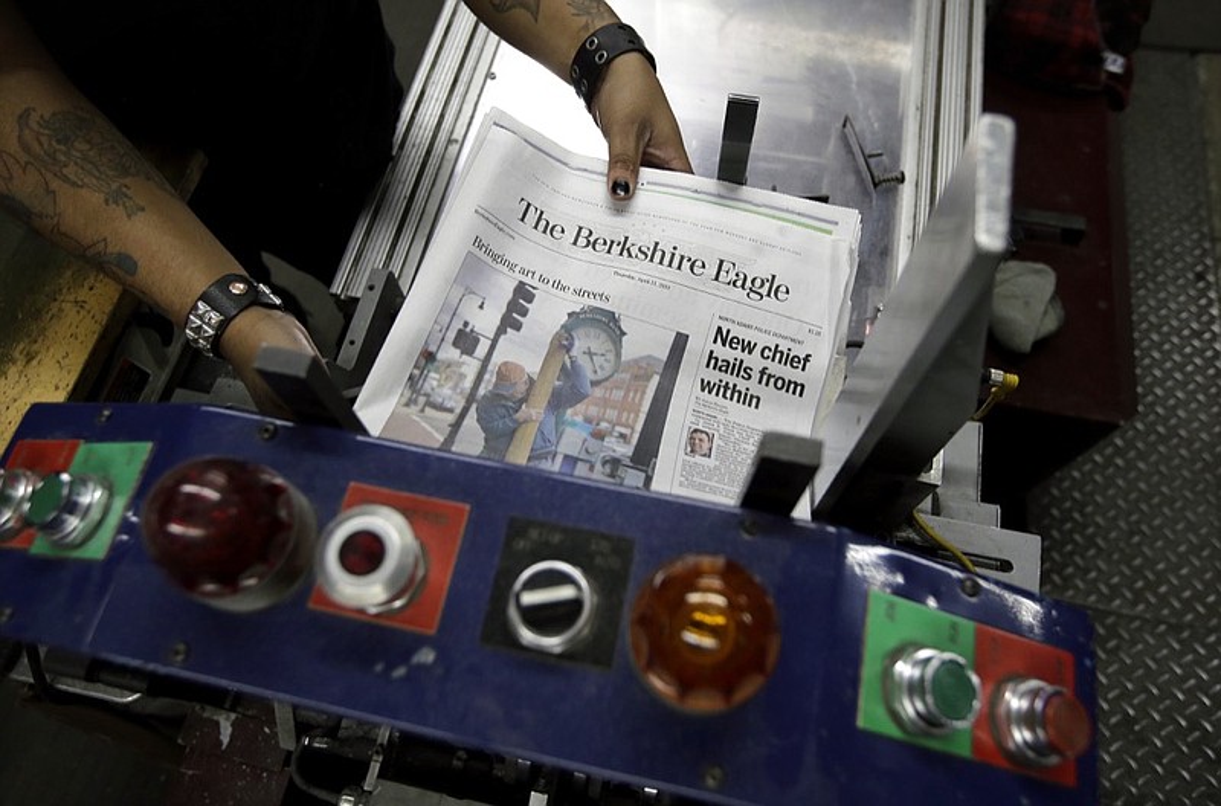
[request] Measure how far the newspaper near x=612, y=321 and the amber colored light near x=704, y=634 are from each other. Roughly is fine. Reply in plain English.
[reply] approx 32 cm
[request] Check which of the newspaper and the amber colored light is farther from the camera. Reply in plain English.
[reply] I'd go with the newspaper.
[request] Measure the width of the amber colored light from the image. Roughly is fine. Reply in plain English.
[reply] Close to 7 cm.
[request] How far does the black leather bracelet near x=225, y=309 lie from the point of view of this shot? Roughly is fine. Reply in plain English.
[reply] Roughly 61 cm.
